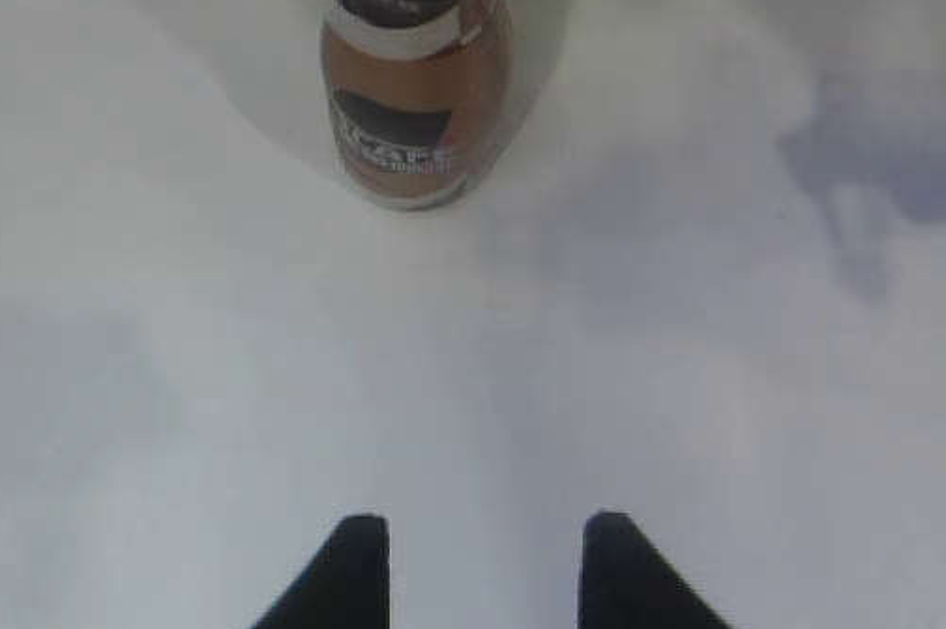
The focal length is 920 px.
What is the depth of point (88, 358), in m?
0.328
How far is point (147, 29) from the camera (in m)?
0.350
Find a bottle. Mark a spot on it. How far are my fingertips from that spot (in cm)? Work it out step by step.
Where the fingertips would meet: pixel (485, 581), depth ≈ 12.0 cm
Bottle: pixel (418, 32), depth ≈ 23.0 cm
Ahead = object depth - fingertip depth = 23.0 - 12.0 = 11.0 cm
Right of the fingertips ≈ -1.5 cm
Down from the fingertips ≈ -10.8 cm
Total distance = sqrt(ahead^2 + right^2 + down^2) = sqrt(11.0^2 + (-1.5)^2 + (-10.8)^2) = 15.5 cm
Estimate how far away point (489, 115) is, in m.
0.282
